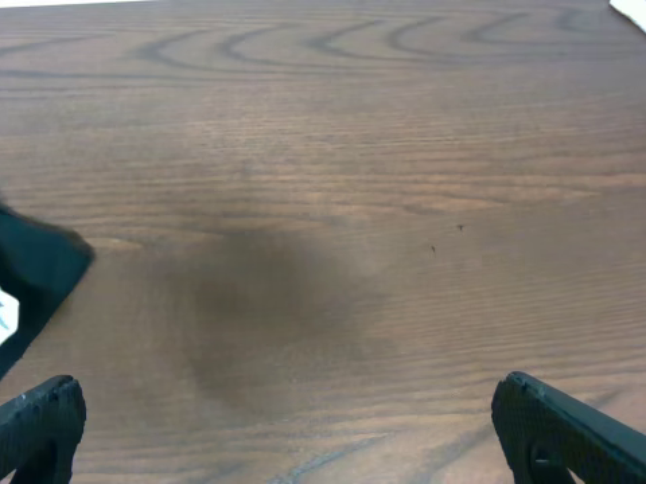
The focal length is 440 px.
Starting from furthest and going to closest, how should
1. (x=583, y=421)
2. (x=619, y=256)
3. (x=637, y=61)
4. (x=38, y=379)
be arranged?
(x=637, y=61), (x=619, y=256), (x=38, y=379), (x=583, y=421)

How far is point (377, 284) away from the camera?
0.378m

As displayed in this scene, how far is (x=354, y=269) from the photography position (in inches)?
15.06

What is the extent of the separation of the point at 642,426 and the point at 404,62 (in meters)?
0.417

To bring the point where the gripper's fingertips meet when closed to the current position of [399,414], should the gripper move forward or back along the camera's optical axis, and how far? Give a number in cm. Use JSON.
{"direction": "forward", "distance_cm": 23.4}

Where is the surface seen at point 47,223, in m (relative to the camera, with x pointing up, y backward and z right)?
(0.016, -0.369, -0.244)

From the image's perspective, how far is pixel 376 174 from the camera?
43.5cm

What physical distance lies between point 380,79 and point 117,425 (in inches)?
16.82

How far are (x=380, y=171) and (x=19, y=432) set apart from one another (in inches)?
15.57

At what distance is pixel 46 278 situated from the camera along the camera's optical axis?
312 millimetres

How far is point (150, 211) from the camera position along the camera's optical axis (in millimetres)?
387

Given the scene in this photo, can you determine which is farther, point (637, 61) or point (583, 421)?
point (637, 61)

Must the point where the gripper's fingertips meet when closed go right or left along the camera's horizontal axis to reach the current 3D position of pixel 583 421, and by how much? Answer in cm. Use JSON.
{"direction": "right", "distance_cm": 5.1}

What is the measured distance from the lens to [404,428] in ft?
1.065

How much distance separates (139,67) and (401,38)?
0.311 metres

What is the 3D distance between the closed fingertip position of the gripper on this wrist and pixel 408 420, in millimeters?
262

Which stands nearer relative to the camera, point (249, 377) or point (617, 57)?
point (249, 377)

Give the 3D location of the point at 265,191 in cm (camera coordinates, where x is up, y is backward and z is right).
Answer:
(4.7, -41.0, -5.5)

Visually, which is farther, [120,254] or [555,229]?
[555,229]

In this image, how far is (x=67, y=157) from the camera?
40.4 centimetres

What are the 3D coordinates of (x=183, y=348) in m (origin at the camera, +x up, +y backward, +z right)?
(-0.083, -0.333, -0.109)

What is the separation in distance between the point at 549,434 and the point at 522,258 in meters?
0.356

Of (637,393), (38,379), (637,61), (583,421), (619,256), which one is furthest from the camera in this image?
(637,61)

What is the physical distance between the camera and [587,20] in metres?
0.593

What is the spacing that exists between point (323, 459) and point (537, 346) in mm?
196

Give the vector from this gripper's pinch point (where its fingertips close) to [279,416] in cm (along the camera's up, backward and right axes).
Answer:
(-9.4, -22.3, -2.5)

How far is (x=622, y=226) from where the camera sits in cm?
43.6
